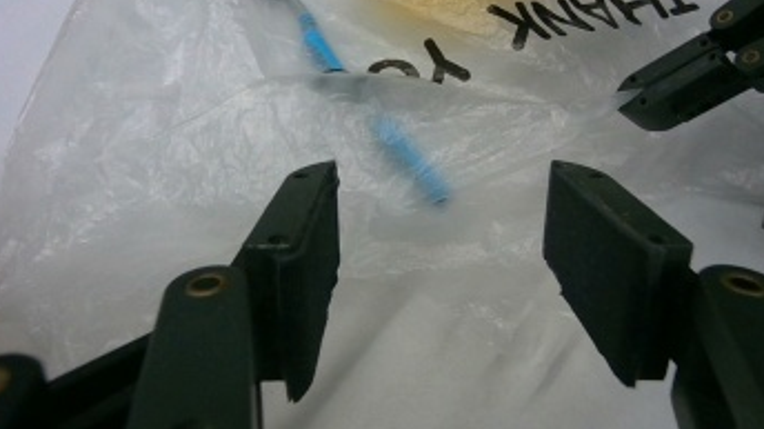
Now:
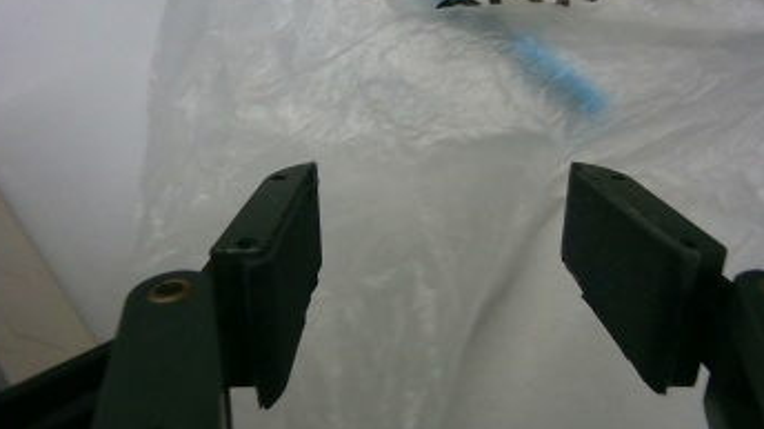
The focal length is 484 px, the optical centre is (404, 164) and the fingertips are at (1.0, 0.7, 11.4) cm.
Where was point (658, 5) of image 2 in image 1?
[521, 88]
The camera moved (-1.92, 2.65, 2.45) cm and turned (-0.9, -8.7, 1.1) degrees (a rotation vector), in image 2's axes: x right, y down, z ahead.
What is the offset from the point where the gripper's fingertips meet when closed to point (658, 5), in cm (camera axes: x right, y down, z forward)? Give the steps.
In image 1: (521, 88)
Lens distortion: small
With the camera's turn undone = (521, 88) rotated by (0.9, 8.7, -1.1) degrees = (601, 73)
Parallax in y = 73 - 5 = 68 px
Pixels from centre = 73 - 164 = -91 px
Depth = (focal length * move down - pixels from centre * move ahead) / parallax = (484 * 2.65 - (-91) * 2.45) / 68 = (1282.6 - (-222.95)) / 68 = 1505.55 / 68 = 22.1 cm
Right of the camera = (x - centre x) * depth / focal length = (658 - 404) * 22.1 / 484 = 11.6 cm
Down from the camera = (y - centre y) * depth / focal length = (5 - 164) * 22.1 / 484 = -7.3 cm
From the fingertips = (right, down, depth) - fingertips = (11.6, -7.3, 22.1) - (1.0, 0.7, 11.4) = (10.6, -8.0, 10.7) cm
Would the fingertips close on that exact spot? no
